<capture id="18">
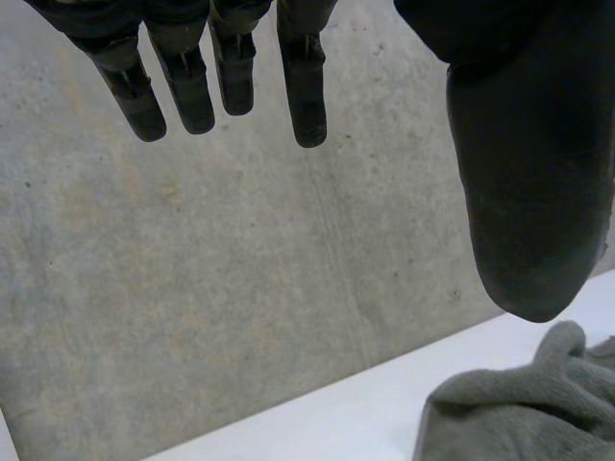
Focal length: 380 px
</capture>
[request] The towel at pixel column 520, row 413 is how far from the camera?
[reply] About 39.8 centimetres.
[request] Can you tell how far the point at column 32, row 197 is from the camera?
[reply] It's roughly 56.2 centimetres from the lens.
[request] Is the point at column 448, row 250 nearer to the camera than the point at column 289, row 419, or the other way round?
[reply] The point at column 289, row 419 is closer to the camera.
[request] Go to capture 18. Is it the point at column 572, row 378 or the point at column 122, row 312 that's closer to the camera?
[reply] The point at column 572, row 378 is nearer the lens.
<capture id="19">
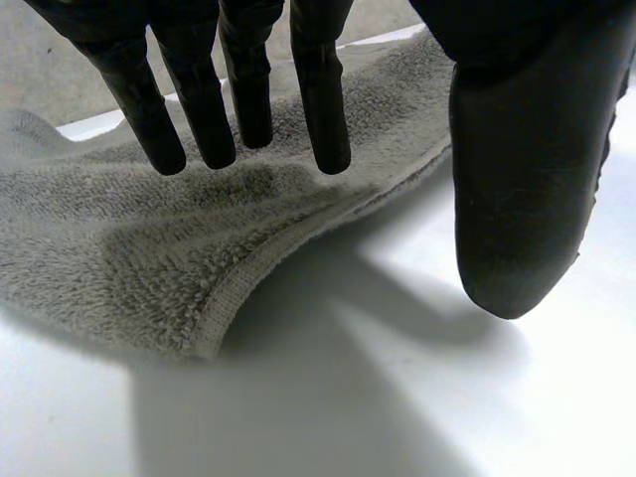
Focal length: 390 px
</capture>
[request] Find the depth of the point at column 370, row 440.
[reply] 15.1 centimetres or so.
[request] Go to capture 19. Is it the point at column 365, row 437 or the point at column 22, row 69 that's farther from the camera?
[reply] I think the point at column 22, row 69.
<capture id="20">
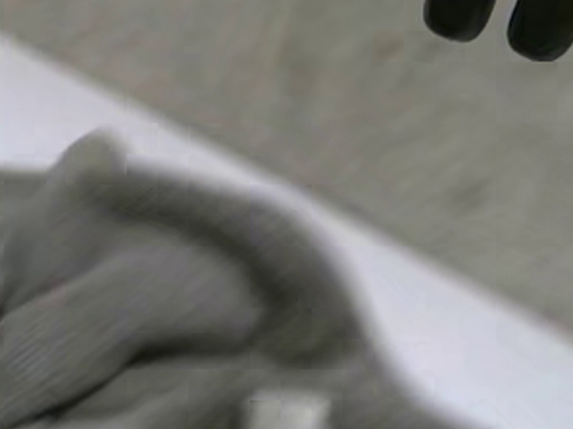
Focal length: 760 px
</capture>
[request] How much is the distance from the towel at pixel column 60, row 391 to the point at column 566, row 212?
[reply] Estimated: 43.9 centimetres.
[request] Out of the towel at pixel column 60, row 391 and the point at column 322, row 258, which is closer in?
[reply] The towel at pixel column 60, row 391 sits closer.
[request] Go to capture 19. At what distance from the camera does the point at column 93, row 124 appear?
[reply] Around 56.9 centimetres.
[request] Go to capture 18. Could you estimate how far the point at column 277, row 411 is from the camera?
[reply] The camera is 64.1 centimetres from the point at column 277, row 411.
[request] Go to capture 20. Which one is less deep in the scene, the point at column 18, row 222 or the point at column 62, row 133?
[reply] It's the point at column 18, row 222.
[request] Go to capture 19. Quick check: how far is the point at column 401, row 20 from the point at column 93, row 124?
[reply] roughly 61.0 centimetres
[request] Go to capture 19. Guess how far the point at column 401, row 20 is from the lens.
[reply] About 78.6 centimetres.
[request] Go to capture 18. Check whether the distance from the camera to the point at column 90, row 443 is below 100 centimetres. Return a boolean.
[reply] True
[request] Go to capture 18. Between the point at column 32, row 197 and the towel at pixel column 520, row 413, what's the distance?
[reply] My estimate is 70.6 centimetres.
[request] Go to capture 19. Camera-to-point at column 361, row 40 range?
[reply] Its depth is about 76.3 centimetres.
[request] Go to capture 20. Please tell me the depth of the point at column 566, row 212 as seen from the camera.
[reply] Looks like 60.1 centimetres.
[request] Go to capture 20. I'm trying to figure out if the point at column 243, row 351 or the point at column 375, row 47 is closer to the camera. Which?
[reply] It's the point at column 243, row 351.
